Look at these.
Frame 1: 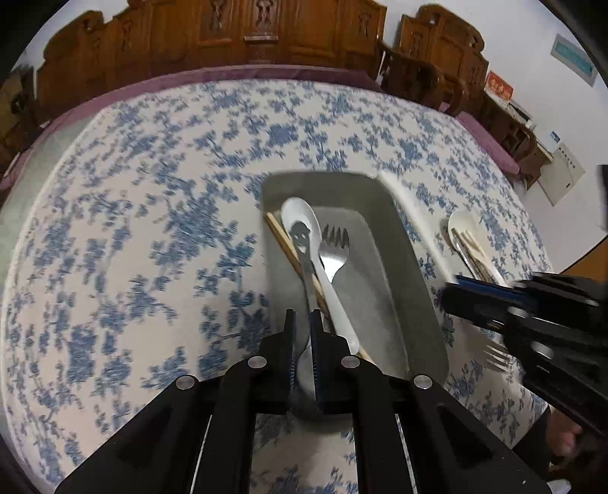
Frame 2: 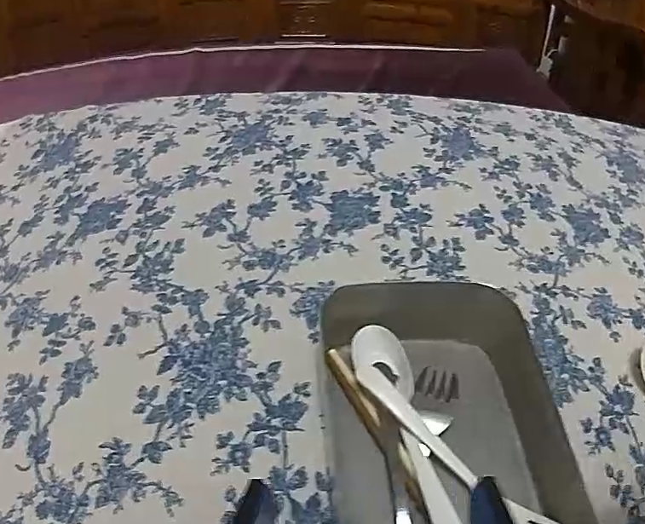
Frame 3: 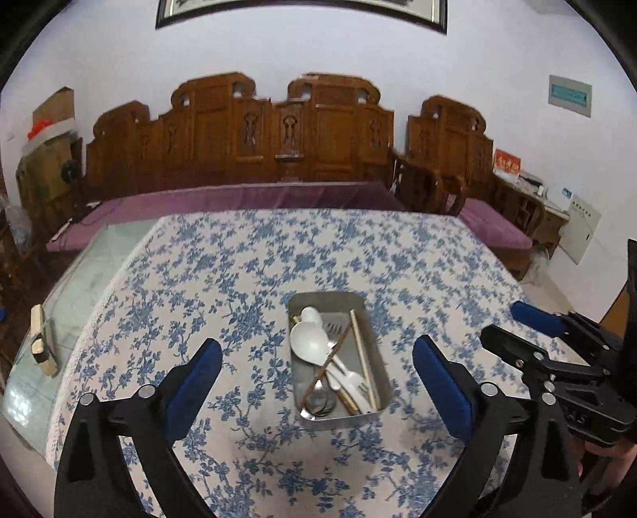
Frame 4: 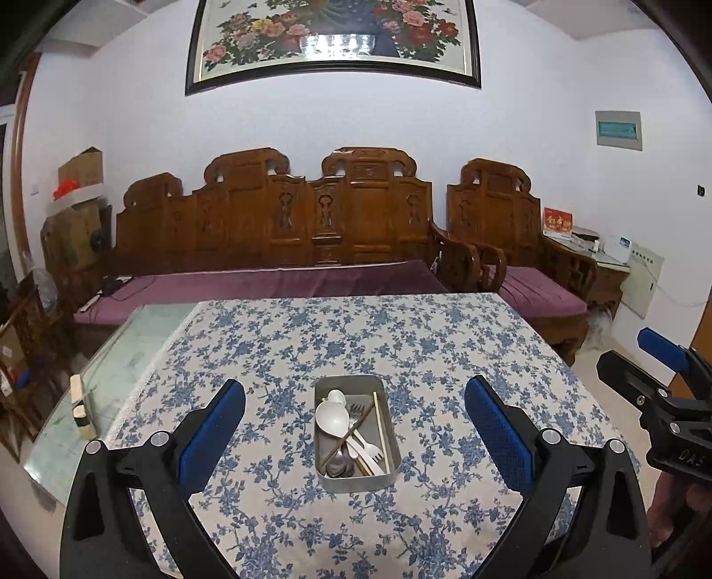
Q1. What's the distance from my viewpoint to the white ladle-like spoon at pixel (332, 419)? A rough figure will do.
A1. ~421 millimetres.

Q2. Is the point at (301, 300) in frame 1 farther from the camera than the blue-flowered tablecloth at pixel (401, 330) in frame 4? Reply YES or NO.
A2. NO.

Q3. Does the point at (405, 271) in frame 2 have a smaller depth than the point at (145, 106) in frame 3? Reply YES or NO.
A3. YES.

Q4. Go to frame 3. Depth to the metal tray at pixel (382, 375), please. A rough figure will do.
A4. ~308 millimetres.

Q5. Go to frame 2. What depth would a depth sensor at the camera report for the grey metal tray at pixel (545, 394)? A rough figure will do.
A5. ~262 millimetres.

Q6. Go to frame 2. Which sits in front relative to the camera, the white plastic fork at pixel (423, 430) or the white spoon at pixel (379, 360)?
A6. The white plastic fork.

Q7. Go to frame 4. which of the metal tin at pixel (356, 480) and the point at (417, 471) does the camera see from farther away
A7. The point at (417, 471).

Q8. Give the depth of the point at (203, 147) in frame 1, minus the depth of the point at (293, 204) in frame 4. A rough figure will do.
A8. -1119 millimetres.

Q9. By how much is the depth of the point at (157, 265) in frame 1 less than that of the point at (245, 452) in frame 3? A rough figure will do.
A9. 40 millimetres.

